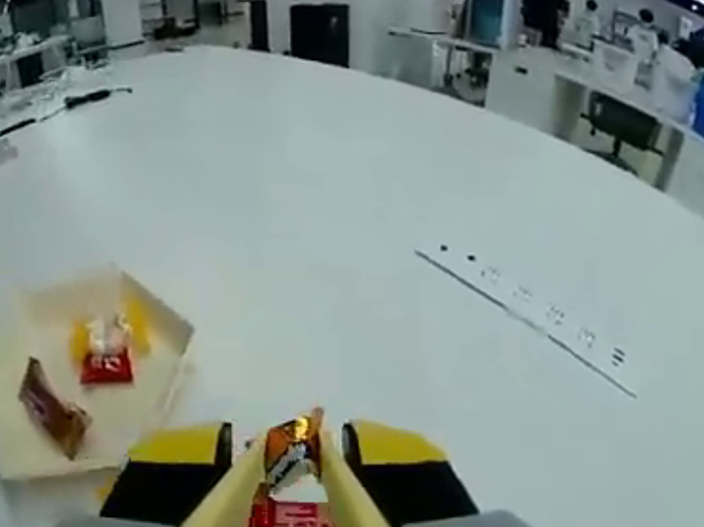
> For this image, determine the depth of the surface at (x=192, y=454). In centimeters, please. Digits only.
8.0
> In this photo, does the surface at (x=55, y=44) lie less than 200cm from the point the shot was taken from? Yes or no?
no
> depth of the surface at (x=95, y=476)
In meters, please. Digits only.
0.213
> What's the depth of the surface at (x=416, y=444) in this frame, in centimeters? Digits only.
9.4
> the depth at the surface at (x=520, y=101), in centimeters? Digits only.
199.1
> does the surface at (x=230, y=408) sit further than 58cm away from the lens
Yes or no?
no
